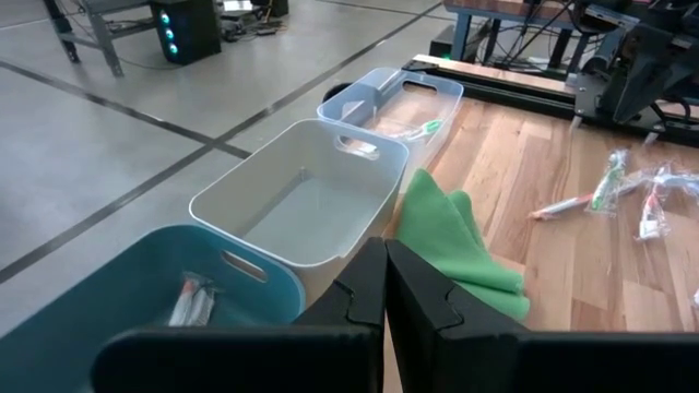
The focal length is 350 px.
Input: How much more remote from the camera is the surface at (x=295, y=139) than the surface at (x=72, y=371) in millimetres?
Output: 167 mm
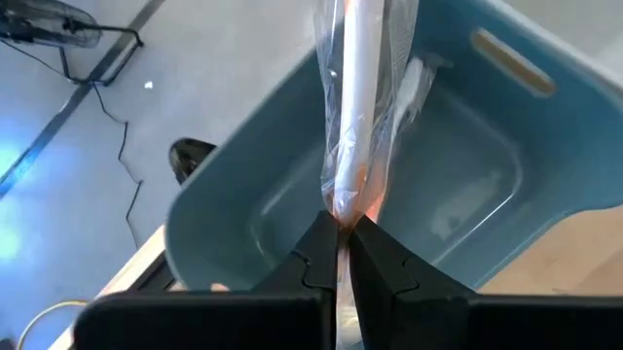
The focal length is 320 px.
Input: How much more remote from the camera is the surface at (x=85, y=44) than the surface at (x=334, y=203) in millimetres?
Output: 1204 mm
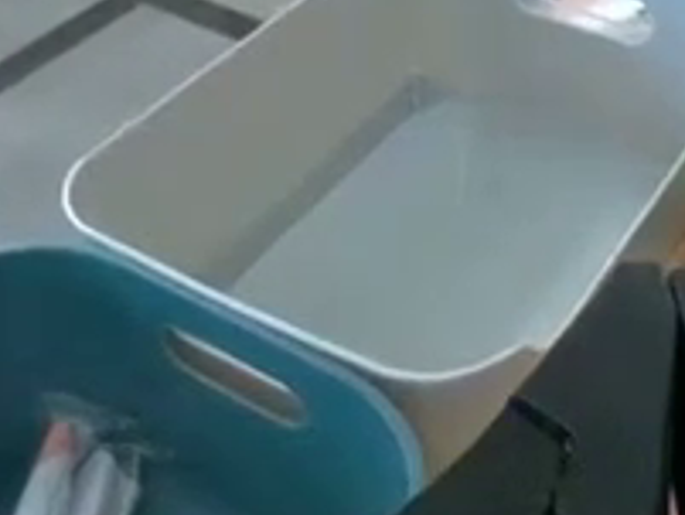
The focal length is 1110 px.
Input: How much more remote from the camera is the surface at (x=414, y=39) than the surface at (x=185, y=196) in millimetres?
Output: 74 mm
